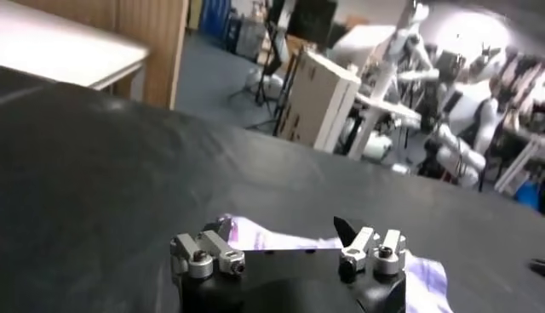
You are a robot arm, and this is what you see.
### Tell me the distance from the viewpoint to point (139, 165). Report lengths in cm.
About 39.3 centimetres.

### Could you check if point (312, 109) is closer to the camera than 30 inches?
No.

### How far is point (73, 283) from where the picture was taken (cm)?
Close to 22.9 centimetres.

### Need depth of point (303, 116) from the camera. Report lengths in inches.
I'd say 65.4 inches.

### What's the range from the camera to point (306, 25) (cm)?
Point (306, 25) sits about 210.1 centimetres away.

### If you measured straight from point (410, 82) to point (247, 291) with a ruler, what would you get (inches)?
Just about 119.2 inches.

